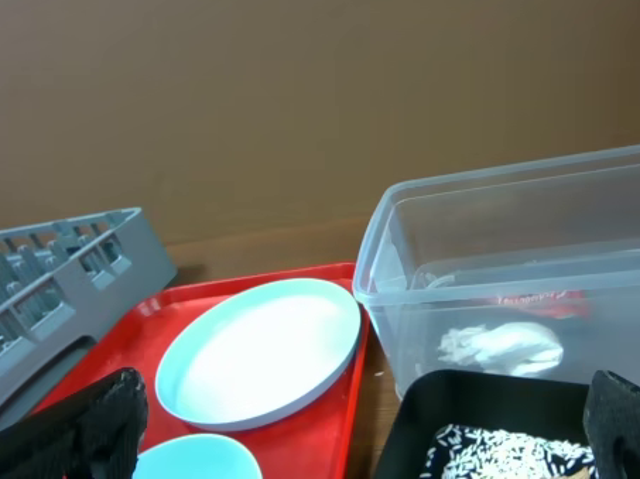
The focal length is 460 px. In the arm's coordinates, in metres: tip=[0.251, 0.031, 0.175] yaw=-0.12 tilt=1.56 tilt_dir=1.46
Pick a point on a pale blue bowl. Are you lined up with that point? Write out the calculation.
Pale blue bowl: pixel (205, 455)
Going straight down, the gripper lands: below the image
Offset right in the image ≈ -0.137 m
Offset up in the image ≈ 0.120 m
Image right, in the arm's axes = (cos(yaw), sin(yaw)) = (cos(-0.12), sin(-0.12)) = (0.993, -0.120)
Image up, in the arm's axes = (-sin(yaw), cos(yaw)) = (0.120, 0.993)
Move = offset right × image right + offset up × image up = -0.137 × (0.993, -0.120) + 0.120 × (0.120, 0.993) = (-0.122, 0.136) m
Goal = tip + move = (0.251, 0.031) + (-0.122, 0.136) = (0.129, 0.167) m
Length of the move = √((-0.122)² + 0.136²) = 0.183 m
Lined up (within 0.02 m)? 0.183 ≥ 0.02, so no
